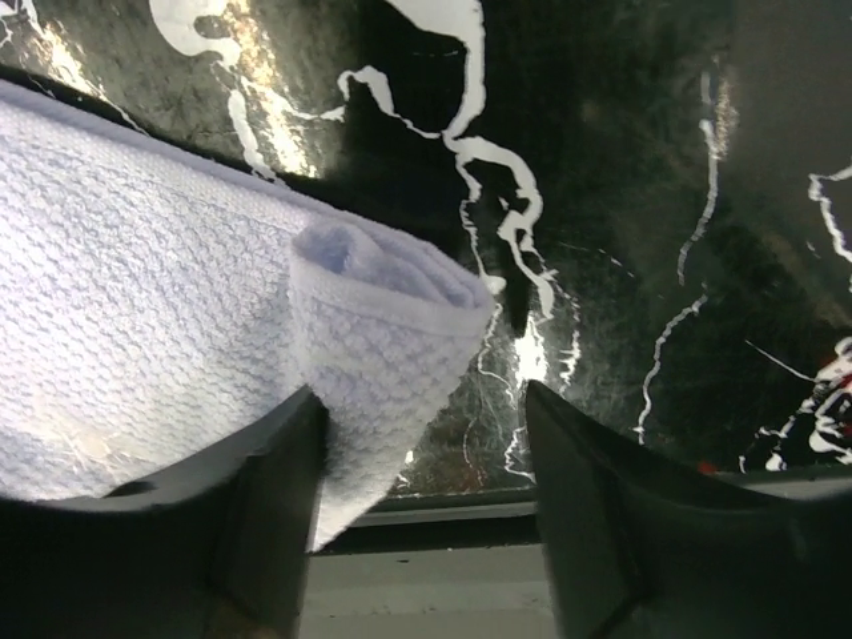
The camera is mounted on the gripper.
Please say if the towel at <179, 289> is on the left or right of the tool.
Left.
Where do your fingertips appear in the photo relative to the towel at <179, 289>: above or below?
Below.
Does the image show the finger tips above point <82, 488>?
Yes.
